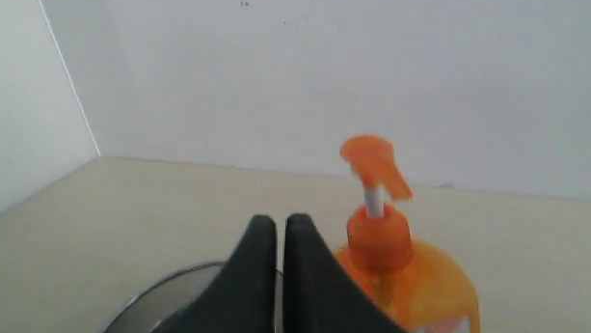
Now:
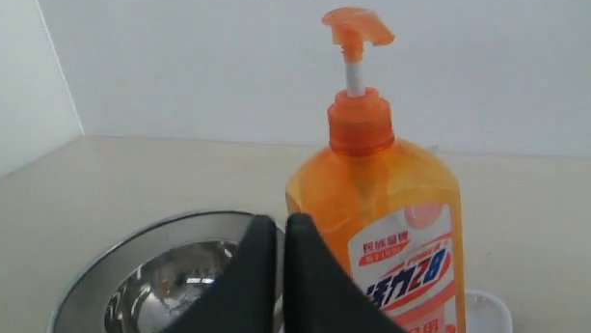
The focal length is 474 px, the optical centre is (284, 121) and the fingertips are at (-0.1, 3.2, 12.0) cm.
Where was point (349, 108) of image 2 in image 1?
[369, 229]
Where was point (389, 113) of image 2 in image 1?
[408, 231]
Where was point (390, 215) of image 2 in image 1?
out of view
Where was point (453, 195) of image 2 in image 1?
[472, 307]
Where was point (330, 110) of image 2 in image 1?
[349, 226]
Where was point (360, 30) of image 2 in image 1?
[378, 175]
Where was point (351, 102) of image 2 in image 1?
[370, 223]
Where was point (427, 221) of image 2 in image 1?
out of view
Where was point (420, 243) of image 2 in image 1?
out of view
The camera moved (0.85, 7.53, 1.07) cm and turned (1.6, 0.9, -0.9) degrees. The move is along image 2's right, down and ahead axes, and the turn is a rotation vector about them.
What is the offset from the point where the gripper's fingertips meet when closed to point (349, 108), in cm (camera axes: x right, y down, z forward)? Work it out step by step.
In image 1: (369, 229)
Lens distortion: small
Corrected for the turn = (369, 229) rotated by (-1.6, -0.9, 0.9) degrees = (360, 244)
Parallax in y = 244 - 108 = 136 px
Pixels from centre = 244 - 121 = 123 px
Depth = (focal length × move down - pixels from centre × move ahead) / parallax = (474 × 7.53 - 123 × 1.07) / 136 = (3569.22 - 131.61) / 136 = 3437.61 / 136 = 25.3 cm
Right of the camera = (x - centre x) × depth / focal length = (349 - 284) × 25.3 / 474 = 3.5 cm
Down from the camera = (y - centre y) × depth / focal length = (108 - 121) × 25.3 / 474 = -0.7 cm
Offset = (right, down, depth) - fingertips = (3.5, -0.7, 25.3) - (-0.1, 3.2, 12.0) = (3.6, -3.9, 13.3) cm
Between the fingers? no
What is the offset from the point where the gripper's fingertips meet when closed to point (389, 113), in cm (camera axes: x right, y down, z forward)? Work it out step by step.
In image 1: (408, 231)
Lens distortion: small
Corrected for the turn = (408, 231) rotated by (-1.6, -0.9, 0.9) degrees = (399, 246)
Parallax in y = 246 - 113 = 133 px
Pixels from centre = 246 - 121 = 125 px
Depth = (focal length × move down - pixels from centre × move ahead) / parallax = (474 × 7.53 - 125 × 1.07) / 133 = (3569.22 - 133.75) / 133 = 3435.47 / 133 = 25.8 cm
Right of the camera = (x - centre x) × depth / focal length = (389 - 284) × 25.8 / 474 = 5.7 cm
Down from the camera = (y - centre y) × depth / focal length = (113 - 121) × 25.8 / 474 = -0.4 cm
Offset = (right, down, depth) - fingertips = (5.7, -0.4, 25.8) - (-0.1, 3.2, 12.0) = (5.8, -3.6, 13.8) cm
Between the fingers? no
